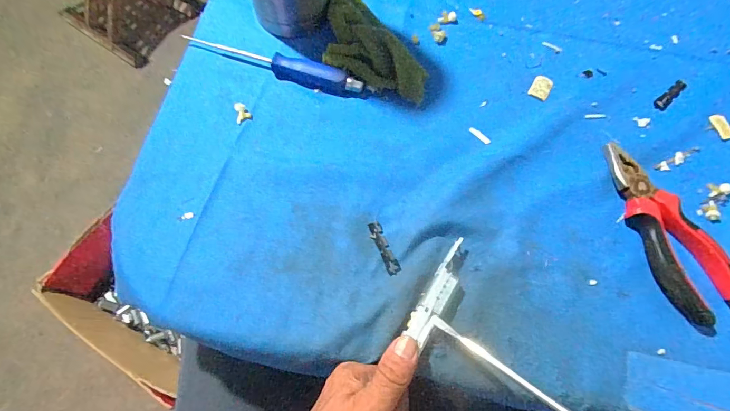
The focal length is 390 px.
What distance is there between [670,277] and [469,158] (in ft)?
0.602

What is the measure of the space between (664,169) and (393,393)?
1.025 ft

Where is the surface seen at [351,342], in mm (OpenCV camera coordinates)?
(-10, 103, 296)

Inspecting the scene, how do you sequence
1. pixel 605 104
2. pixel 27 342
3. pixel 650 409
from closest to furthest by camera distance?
1. pixel 650 409
2. pixel 605 104
3. pixel 27 342

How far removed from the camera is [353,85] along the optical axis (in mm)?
373

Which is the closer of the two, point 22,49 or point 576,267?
point 576,267

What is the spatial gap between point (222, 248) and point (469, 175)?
0.222 metres

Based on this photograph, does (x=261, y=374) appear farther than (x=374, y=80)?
Yes

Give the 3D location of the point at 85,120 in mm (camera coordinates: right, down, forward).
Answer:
(-781, -236, 1096)

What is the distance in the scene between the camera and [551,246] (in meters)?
0.328

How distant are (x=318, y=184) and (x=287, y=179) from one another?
29mm

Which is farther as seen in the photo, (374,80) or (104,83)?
(104,83)

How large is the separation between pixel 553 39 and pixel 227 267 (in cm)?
39.1

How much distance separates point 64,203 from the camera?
1050 millimetres

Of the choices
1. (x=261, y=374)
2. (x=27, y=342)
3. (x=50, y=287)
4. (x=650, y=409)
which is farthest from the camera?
(x=27, y=342)

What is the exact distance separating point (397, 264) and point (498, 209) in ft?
0.329

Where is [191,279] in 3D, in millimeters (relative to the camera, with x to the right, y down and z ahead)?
(-140, 59, 317)

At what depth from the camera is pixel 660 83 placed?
387 millimetres

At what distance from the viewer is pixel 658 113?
0.374 m

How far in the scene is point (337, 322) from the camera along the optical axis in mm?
299

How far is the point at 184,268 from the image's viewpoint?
320mm

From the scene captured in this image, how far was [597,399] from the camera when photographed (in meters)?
0.288

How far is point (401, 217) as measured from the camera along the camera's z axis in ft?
1.097
